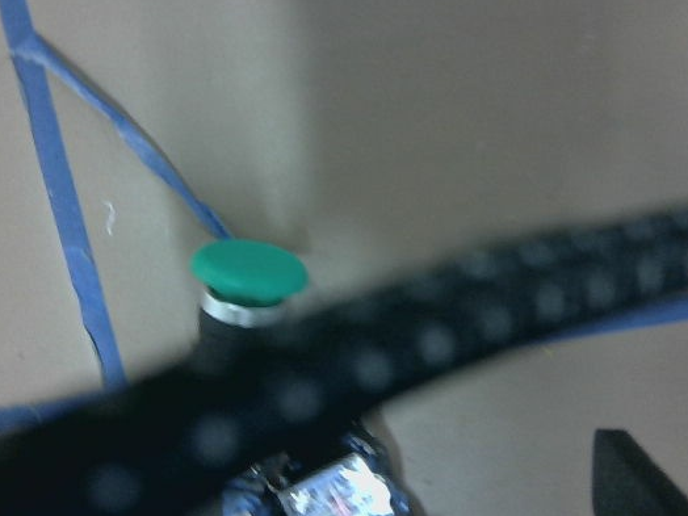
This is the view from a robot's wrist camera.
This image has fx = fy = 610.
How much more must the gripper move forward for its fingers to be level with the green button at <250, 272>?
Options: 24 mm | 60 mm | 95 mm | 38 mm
38 mm
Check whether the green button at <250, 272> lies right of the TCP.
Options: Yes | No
No
